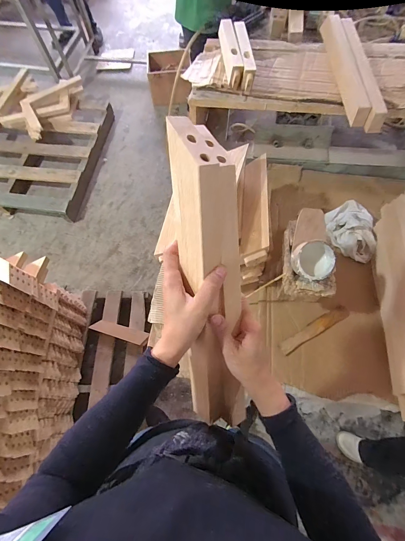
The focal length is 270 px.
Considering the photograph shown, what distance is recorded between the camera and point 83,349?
4.108 feet

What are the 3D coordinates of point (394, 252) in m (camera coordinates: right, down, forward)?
(0.479, -0.044, 0.683)

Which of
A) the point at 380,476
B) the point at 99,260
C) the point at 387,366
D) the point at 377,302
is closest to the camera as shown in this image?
the point at 387,366

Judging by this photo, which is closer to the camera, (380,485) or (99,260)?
(380,485)

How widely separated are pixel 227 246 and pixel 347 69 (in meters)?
0.696

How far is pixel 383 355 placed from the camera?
0.676 m

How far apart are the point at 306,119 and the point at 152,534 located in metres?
0.999

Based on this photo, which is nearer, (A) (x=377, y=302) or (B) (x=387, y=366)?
(B) (x=387, y=366)

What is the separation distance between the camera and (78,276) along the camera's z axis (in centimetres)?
152.7

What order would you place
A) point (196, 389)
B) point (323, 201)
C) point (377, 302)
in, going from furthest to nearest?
point (323, 201) → point (377, 302) → point (196, 389)

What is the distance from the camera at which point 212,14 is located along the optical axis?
1100 millimetres

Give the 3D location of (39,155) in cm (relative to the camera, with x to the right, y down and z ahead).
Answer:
(-102.0, -71.9, 171.4)

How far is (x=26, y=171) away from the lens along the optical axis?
1.703 metres

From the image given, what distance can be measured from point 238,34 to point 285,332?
0.797m

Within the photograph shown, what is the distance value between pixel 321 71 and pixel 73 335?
129.6 centimetres

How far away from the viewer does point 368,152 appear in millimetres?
887

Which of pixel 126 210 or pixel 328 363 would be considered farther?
pixel 126 210

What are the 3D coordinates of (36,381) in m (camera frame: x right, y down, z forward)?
(-0.563, 0.376, 0.931)

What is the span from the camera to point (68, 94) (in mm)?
1753

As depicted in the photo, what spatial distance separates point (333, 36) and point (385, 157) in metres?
0.382

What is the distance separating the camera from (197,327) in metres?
0.335

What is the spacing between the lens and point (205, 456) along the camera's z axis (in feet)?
1.277
